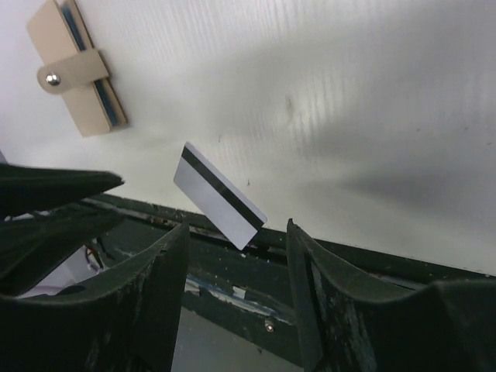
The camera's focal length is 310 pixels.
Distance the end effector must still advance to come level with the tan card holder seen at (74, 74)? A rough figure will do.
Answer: approx. 14 cm
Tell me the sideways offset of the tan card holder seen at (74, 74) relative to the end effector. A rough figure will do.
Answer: left by 13 cm
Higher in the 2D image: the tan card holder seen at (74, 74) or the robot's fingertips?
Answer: the tan card holder seen at (74, 74)
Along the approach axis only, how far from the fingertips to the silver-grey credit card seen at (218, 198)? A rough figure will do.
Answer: approx. 7 cm
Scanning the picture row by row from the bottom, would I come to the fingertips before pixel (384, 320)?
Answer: no
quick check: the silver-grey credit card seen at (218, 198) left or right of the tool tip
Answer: left
